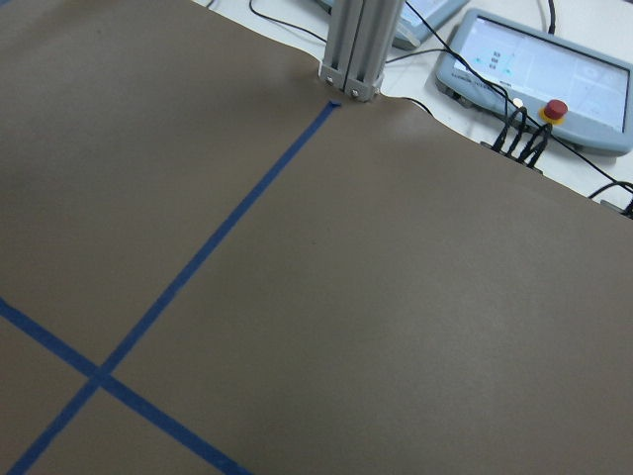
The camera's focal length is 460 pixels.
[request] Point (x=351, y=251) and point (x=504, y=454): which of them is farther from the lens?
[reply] point (x=351, y=251)
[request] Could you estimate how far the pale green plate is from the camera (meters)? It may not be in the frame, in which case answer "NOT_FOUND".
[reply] NOT_FOUND
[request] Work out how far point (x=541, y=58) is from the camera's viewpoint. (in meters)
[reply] 0.730 m
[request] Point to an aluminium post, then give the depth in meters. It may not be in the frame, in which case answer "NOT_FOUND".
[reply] (x=359, y=48), 0.466 m
